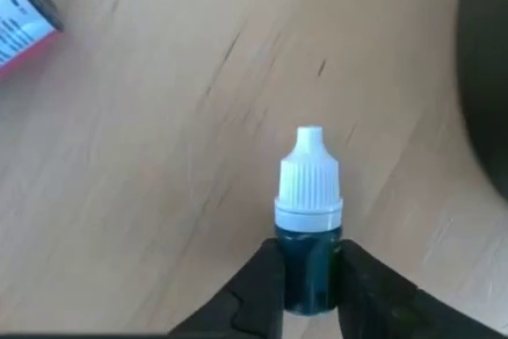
- What would you say the width of the bottle @ (309, 203) is? (in mm) Format: JSON
- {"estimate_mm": 17}
- What is the real-world size of the bottle @ (309, 203) at its longest? (in mm) Format: JSON
- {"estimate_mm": 48}
- how far away is the bottle @ (309, 203) from the camera in this shot
(in mm) Format: JSON
- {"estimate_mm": 94}
